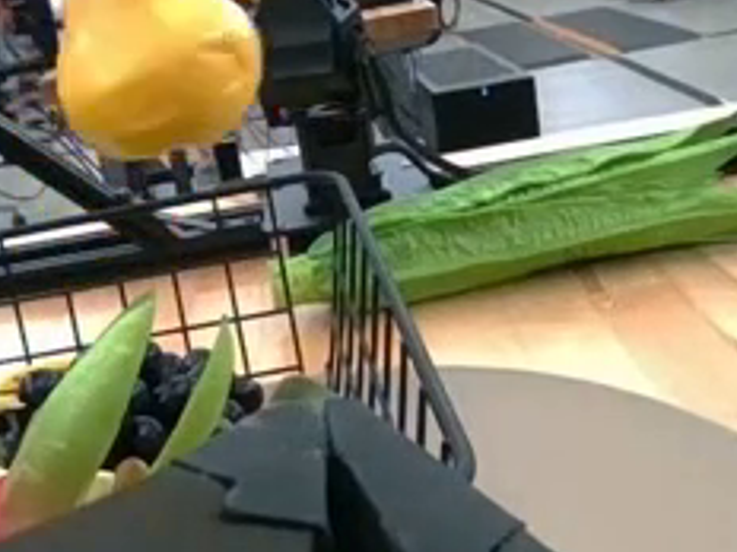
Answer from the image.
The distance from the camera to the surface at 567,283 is 63.6 centimetres.
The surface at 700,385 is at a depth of 49.8 centimetres.
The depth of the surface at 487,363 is 54.6 centimetres.
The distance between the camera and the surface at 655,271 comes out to 63.4 centimetres.
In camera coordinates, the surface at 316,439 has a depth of 9.4 centimetres.
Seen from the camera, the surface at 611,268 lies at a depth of 64.9 centimetres.
